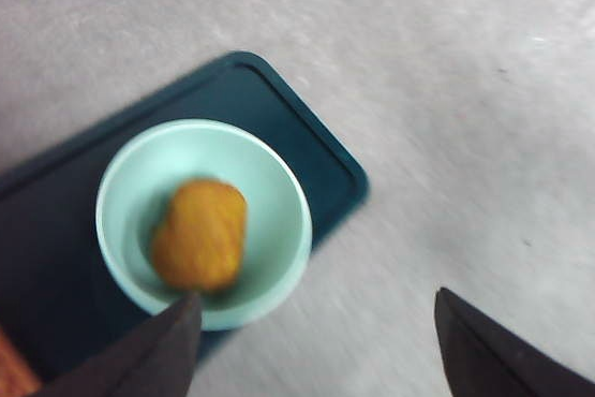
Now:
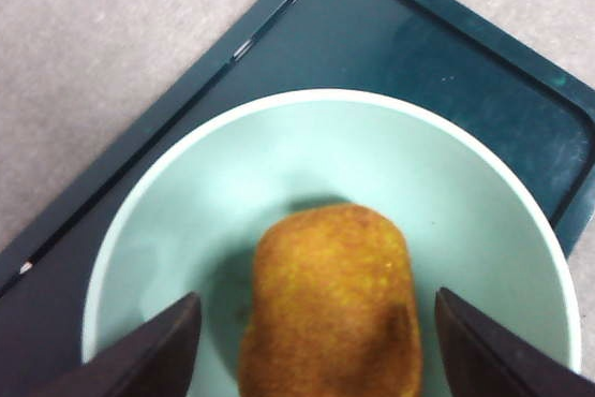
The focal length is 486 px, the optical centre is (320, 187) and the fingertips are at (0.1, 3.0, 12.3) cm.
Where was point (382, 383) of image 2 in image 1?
[225, 257]
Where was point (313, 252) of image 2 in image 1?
[204, 198]
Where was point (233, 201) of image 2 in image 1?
[166, 167]
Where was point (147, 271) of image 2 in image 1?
[123, 189]
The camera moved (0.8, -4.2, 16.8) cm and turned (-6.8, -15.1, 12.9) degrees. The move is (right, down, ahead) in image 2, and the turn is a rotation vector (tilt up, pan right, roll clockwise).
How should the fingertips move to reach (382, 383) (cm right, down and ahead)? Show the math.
Match in image 1: (225, 257)
Lens distortion: small
Without the rotation = (225, 257) rotated by (6.8, 15.1, -12.9) degrees = (365, 203)
Shift in y = 203 - 383 = -180 px
Pixels from centre = 203 - 187 = 16 px
Depth = (focal length * move down - pixels from centre * move ahead) / shift = (486 * (-4.2) - 16 * 16.8) / (-180) = (-2041.2 - 268.8) / (-180) = -2310 / (-180) = 12.8 cm
Right of the camera = (x - centre x) * depth / focal length = (382 - 320) * 12.8 / 486 = 1.6 cm
Down from the camera = (y - centre y) * depth / focal length = (383 - 187) * 12.8 / 486 = 5.2 cm
Offset = (right, down, depth) - fingertips = (1.6, 5.2, 12.8) - (0.1, 3.0, 12.3) = (1.5, 2.2, 0.5) cm
Is that point where the fingertips would close? no
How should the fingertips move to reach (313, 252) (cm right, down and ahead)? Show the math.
Match in image 1: (204, 198)
Lens distortion: small
Without the rotation = (204, 198) rotated by (6.8, 15.1, -12.9) degrees = (332, 152)
Shift in y = 152 - 252 = -100 px
Pixels from centre = 152 - 187 = -35 px
Depth = (focal length * move down - pixels from centre * move ahead) / shift = (486 * (-4.2) - (-35) * 16.8) / (-100) = (-2041.2 - (-588)) / (-100) = -1453.2 / (-100) = 14.5 cm
Right of the camera = (x - centre x) * depth / focal length = (313 - 320) * 14.5 / 486 = -0.2 cm
Down from the camera = (y - centre y) * depth / focal length = (252 - 187) * 14.5 / 486 = 1.9 cm
Offset = (right, down, depth) - fingertips = (-0.2, 1.9, 14.5) - (0.1, 3.0, 12.3) = (-0.3, -1.1, 2.2) cm
Is that point where the fingertips would close? no
